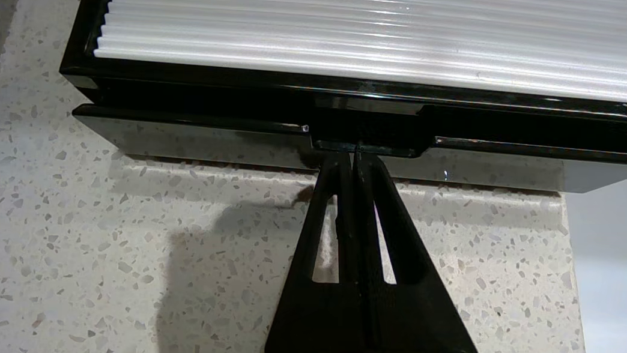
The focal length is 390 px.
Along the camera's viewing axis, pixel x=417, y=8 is 14.7 centimetres out.
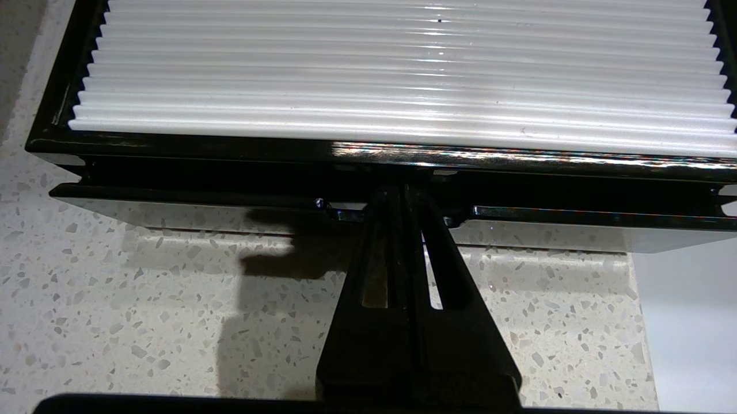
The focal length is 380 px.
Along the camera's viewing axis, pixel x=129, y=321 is 16.2 centimetres out.
